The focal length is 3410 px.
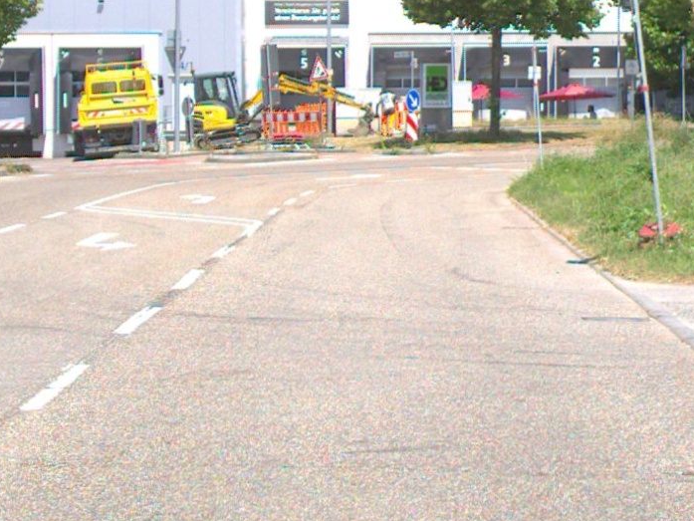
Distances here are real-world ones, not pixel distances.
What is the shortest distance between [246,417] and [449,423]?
1.00m

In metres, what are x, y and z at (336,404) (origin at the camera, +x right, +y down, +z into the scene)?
(-0.05, 0.74, 17.49)

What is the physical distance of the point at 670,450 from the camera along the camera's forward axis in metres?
15.5

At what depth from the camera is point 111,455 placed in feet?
48.8

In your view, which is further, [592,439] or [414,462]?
[592,439]

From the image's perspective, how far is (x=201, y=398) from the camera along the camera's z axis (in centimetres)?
1781

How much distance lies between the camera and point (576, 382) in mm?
19422

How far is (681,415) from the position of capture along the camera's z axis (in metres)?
17.3

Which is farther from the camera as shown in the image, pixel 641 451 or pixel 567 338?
pixel 567 338

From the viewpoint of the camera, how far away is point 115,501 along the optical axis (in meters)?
13.1

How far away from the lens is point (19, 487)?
1344cm

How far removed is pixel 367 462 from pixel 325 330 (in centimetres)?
890

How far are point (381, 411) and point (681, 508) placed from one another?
419 cm

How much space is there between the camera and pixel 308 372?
64.5 feet

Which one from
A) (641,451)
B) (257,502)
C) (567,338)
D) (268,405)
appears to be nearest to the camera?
(257,502)

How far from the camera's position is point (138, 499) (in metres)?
13.2

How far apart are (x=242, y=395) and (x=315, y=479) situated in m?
4.19

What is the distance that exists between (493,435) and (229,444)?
1.36 m

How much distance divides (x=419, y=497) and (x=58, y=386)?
5.48m

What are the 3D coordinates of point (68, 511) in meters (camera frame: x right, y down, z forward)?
(-1.04, 0.93, 12.79)

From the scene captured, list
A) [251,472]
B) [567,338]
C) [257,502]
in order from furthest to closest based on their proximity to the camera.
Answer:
[567,338]
[251,472]
[257,502]

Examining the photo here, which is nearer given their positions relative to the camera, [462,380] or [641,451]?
[641,451]

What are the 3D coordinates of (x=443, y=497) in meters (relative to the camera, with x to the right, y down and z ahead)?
(0.37, 0.91, 13.29)
